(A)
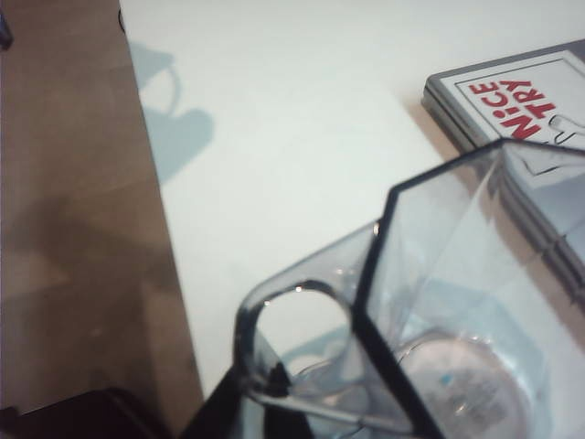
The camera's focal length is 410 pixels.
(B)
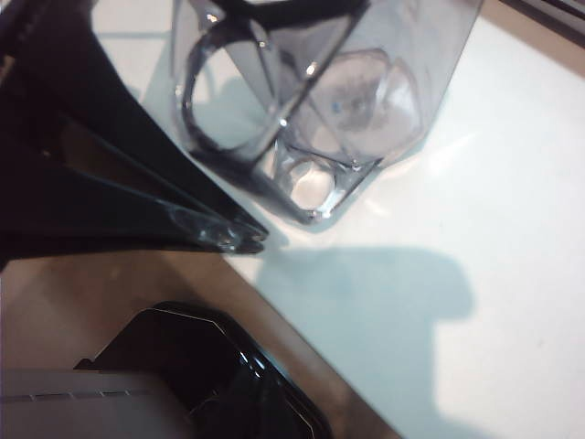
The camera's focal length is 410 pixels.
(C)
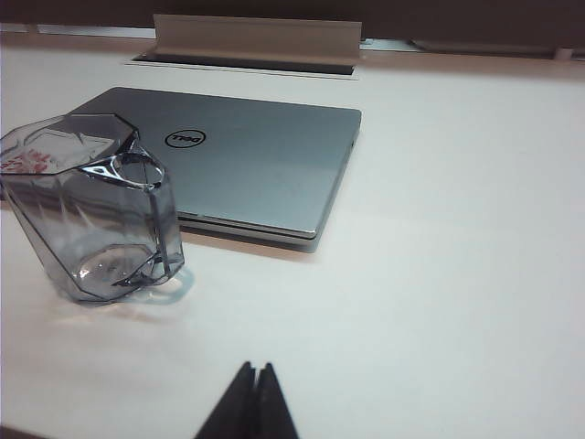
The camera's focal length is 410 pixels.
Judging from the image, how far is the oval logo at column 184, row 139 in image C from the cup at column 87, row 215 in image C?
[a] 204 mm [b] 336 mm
[a]
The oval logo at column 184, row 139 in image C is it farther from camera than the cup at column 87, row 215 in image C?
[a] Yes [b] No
[a]
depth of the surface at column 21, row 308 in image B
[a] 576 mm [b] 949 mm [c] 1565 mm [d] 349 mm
[b]
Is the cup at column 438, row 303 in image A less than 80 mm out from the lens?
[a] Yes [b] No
[b]
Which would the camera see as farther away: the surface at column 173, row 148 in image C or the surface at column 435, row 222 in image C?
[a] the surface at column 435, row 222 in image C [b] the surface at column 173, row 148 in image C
[b]
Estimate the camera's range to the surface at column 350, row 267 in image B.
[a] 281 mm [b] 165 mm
[b]
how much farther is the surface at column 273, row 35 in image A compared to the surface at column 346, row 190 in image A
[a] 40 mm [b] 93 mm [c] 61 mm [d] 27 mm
[b]
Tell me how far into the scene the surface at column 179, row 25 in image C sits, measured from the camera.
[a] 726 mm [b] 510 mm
[a]
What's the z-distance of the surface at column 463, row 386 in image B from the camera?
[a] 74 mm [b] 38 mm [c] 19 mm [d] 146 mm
[d]
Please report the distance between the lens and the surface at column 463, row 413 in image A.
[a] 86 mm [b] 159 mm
[b]
